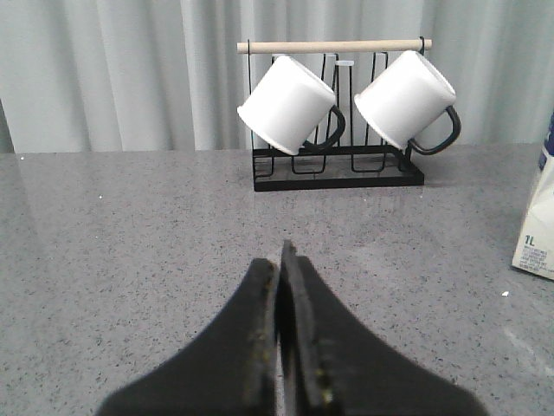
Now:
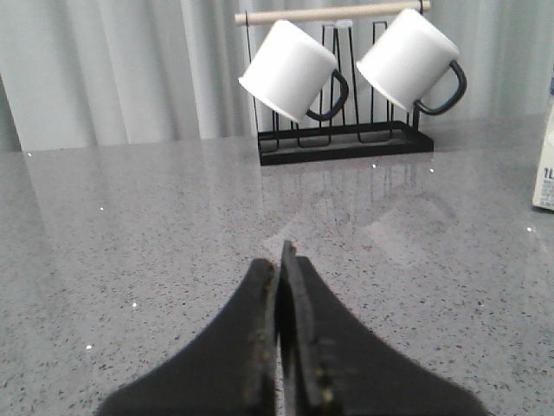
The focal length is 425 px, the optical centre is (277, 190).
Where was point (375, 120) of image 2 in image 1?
[369, 142]
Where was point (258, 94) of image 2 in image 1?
[256, 128]
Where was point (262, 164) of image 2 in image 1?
[256, 189]
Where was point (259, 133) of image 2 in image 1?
[254, 150]
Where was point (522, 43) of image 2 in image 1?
[518, 74]
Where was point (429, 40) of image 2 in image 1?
[427, 86]
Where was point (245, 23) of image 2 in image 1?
[247, 52]
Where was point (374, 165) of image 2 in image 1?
[364, 199]
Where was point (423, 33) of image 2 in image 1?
[422, 79]
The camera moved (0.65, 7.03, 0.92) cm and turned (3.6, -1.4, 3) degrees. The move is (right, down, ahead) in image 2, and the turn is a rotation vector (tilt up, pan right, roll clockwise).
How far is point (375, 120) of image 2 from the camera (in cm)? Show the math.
In image 1: (369, 142)
Lens distortion: small
Corrected for the turn = (369, 142) rotated by (-3.6, 1.4, -3) degrees = (377, 164)
Disparity in y = 164 - 120 = 44 px
Pixels from centre = 164 - 190 = -26 px
Depth = (focal length × move down - pixels from centre × move ahead) / disparity = (425 × 7.03 - (-26) × 0.92) / 44 = (2987.75 - (-23.92)) / 44 = 3011.67 / 44 = 68.4 cm
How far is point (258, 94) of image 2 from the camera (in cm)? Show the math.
In image 1: (256, 128)
Lens distortion: small
Corrected for the turn = (256, 128) rotated by (-3.6, 1.4, -3) degrees = (264, 156)
Disparity in y = 156 - 94 = 62 px
Pixels from centre = 156 - 190 = -34 px
Depth = (focal length × move down - pixels from centre × move ahead) / disparity = (425 × 7.03 - (-34) × 0.92) / 62 = (2987.75 - (-31.28)) / 62 = 3019.03 / 62 = 48.7 cm
